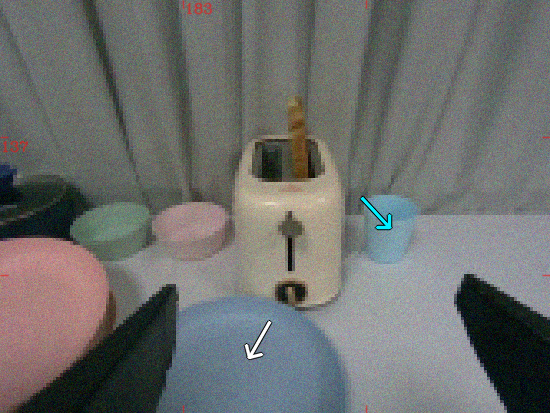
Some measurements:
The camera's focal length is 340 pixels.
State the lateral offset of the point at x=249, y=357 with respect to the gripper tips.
36 mm to the left

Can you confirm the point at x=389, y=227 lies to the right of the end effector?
yes

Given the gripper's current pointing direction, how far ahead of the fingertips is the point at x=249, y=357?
roughly 165 mm

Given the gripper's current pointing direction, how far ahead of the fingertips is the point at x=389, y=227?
roughly 320 mm

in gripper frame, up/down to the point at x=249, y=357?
253 mm down

